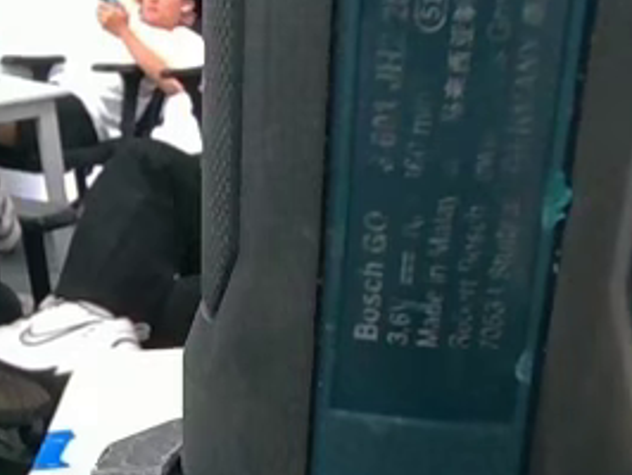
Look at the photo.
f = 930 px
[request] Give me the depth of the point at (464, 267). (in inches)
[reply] 2.4 in.
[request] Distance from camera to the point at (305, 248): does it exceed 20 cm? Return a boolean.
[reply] False
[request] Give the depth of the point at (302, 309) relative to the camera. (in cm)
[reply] 6.3 cm.
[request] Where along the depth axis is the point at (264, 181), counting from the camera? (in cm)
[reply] 6.3 cm.
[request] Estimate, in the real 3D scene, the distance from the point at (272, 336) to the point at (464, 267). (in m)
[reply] 0.014 m.
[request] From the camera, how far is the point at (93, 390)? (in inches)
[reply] 22.7 in.
